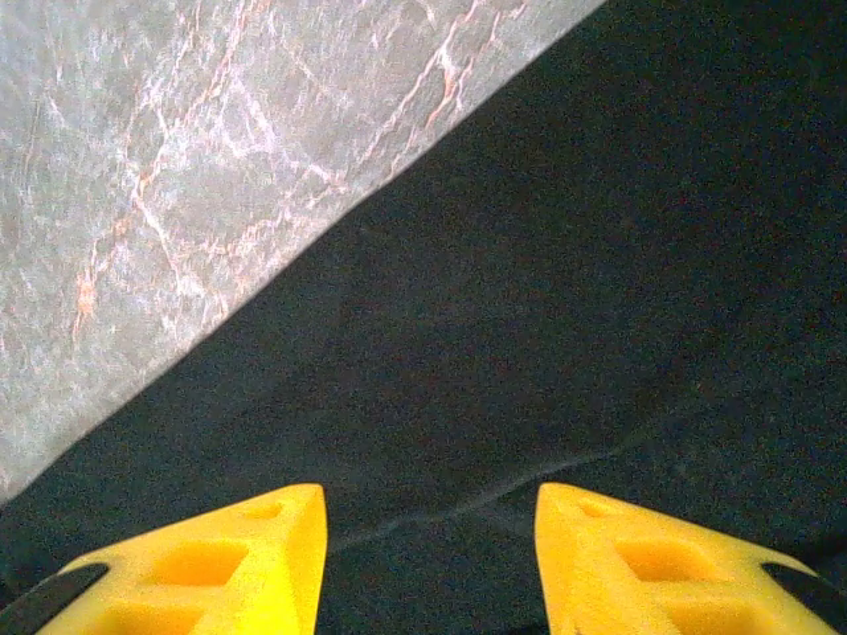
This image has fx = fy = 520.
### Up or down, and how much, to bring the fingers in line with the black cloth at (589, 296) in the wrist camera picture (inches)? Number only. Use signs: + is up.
+0.5

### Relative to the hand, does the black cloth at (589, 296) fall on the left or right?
right

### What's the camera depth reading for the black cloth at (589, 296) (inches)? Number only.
5.6

